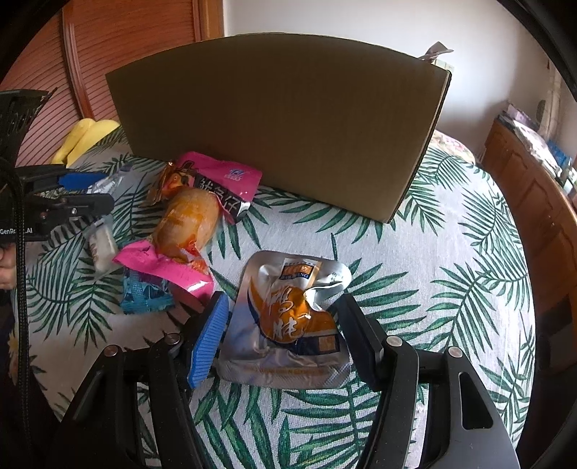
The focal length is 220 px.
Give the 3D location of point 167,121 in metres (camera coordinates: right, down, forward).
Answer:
(-0.103, -0.106, 0.161)

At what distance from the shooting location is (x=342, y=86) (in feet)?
0.309

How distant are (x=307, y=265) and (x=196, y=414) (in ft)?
0.341

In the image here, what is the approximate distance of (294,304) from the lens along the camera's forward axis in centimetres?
10.5

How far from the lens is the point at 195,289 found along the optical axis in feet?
0.367

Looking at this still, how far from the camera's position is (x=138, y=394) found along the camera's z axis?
8.3 centimetres

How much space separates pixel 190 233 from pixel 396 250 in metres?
0.137

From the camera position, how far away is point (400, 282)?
0.428ft

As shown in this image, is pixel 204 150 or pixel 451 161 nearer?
pixel 204 150

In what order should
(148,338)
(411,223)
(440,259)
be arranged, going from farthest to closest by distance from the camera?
(411,223), (440,259), (148,338)

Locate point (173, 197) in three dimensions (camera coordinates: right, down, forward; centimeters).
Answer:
(-7.9, -3.1, 14.7)

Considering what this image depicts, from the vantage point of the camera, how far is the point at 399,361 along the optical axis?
5.9cm

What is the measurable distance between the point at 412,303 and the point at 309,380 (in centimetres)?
8.2

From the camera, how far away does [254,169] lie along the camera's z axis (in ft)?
0.559

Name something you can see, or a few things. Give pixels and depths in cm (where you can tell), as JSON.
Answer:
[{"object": "white pack", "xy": [101, 242], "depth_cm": 12.9}, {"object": "pink pack", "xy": [224, 177], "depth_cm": 15.3}, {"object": "wooden cabinet", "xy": [534, 202]}, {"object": "teal wrapper", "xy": [144, 292], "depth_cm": 11.1}, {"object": "slatted wooden door", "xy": [126, 54]}, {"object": "orange-brown vacuum pack", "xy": [188, 220], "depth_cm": 11.8}]

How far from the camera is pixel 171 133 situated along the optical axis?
172mm

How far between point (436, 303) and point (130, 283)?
0.196 meters

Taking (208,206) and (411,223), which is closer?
(208,206)
